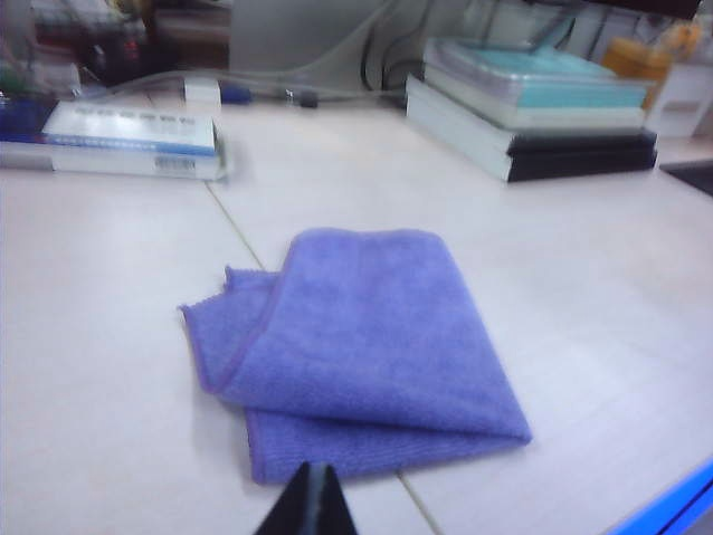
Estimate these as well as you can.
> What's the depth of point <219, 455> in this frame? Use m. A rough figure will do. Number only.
0.23
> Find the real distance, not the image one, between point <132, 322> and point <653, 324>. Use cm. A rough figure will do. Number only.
37
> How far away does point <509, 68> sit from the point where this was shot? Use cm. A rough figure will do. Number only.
59
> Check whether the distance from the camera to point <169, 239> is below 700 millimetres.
Yes
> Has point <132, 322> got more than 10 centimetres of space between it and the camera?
Yes
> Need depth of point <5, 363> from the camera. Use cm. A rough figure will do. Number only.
25
